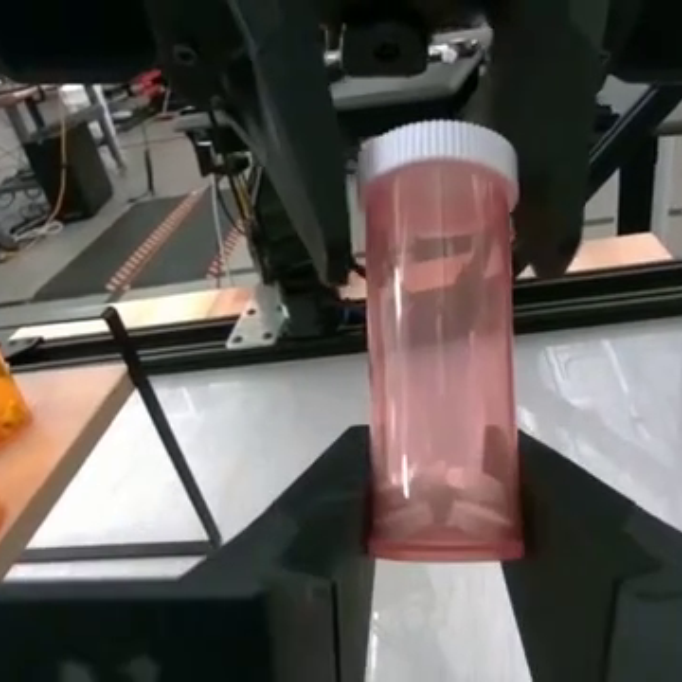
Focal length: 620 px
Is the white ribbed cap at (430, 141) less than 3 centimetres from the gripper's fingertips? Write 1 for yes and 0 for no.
0

